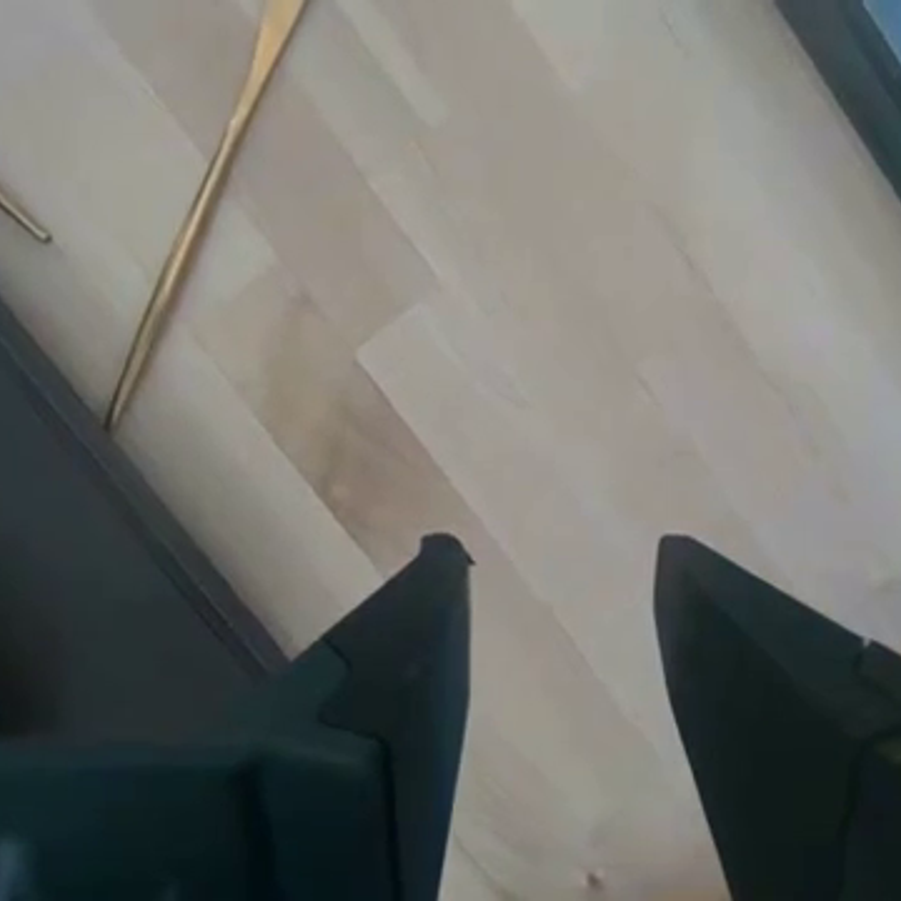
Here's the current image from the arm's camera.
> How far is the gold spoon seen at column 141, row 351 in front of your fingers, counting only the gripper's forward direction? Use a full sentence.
The axial distance from the jaws to the gold spoon seen at column 141, row 351 is 21.9 cm.
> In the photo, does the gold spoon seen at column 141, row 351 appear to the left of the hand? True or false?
True.
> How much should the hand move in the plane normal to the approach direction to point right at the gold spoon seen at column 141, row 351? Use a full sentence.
To line the gripper up with the gold spoon seen at column 141, row 351 in its own frame, it should move 14.3 cm to the left and 2.0 cm down.
